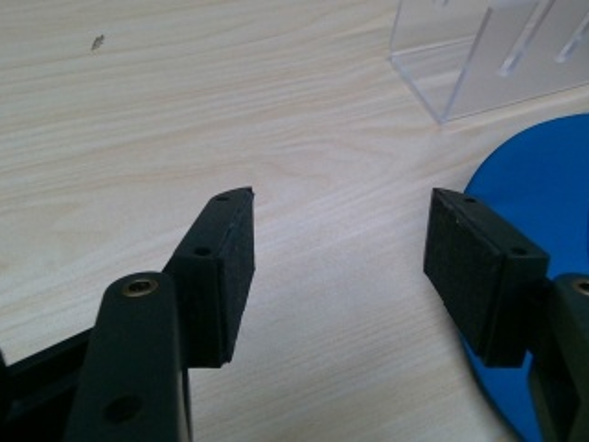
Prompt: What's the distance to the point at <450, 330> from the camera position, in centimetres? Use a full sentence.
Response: Relative to the camera, the point at <450, 330> sits at a depth of 15.9cm.

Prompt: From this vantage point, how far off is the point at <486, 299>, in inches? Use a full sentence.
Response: From the viewpoint of this photo, the point at <486, 299> is 3.1in away.

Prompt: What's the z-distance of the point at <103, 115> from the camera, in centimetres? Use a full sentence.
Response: The depth of the point at <103, 115> is 22.1cm.

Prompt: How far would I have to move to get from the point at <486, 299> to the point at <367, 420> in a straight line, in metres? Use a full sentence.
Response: Taking depth into account, the point at <486, 299> and the point at <367, 420> are 0.085m apart.

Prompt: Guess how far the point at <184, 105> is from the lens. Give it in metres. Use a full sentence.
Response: From where the picture was taken, the point at <184, 105> is about 0.225m away.

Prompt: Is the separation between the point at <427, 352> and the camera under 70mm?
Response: nope

